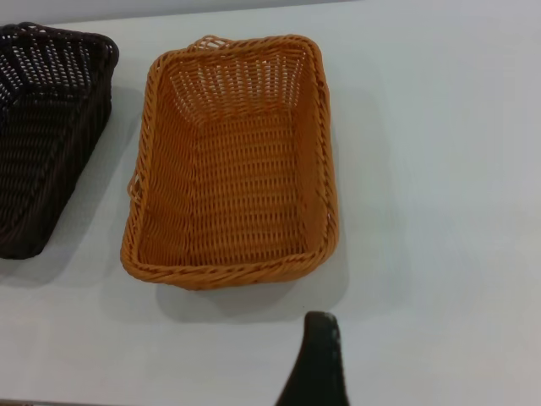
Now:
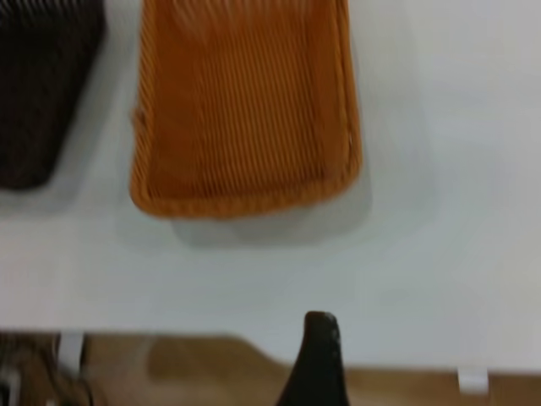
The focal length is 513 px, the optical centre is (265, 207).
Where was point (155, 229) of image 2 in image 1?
[142, 300]
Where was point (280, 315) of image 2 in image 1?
[258, 387]
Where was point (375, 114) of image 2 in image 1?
[352, 200]
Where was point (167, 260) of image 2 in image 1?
[151, 329]
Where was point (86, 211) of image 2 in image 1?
[76, 280]
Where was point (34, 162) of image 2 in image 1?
[32, 231]
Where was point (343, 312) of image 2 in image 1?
hidden
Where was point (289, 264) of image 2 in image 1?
[269, 336]
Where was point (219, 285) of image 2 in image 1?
[199, 355]
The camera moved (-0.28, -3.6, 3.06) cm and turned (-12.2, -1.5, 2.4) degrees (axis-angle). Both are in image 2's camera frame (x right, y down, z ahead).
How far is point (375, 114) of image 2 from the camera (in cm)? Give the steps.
Match in image 1: (352, 200)
Lens distortion: small
With the camera's turn undone = (352, 200) rotated by (12.2, 1.5, -2.4) degrees = (366, 84)
Parallax in y = 84 - 114 = -30 px
Pixels from centre = 84 - 207 = -123 px
Depth = (focal length * move down - pixels from centre * move ahead) / parallax = (513 * (-3.6) - (-123) * 3.06) / (-30) = (-1846.8 - (-376.38)) / (-30) = -1470.42 / (-30) = 49.0 cm
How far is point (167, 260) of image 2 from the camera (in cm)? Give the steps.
Match in image 1: (151, 329)
Lens distortion: small
With the camera's turn undone = (151, 329) rotated by (12.2, 1.5, -2.4) degrees = (171, 221)
Parallax in y = 221 - 260 = -39 px
Pixels from centre = 221 - 207 = 14 px
Depth = (focal length * move down - pixels from centre * move ahead) / parallax = (513 * (-3.6) - 14 * 3.06) / (-39) = (-1846.8 - 42.84) / (-39) = -1889.64 / (-39) = 48.5 cm
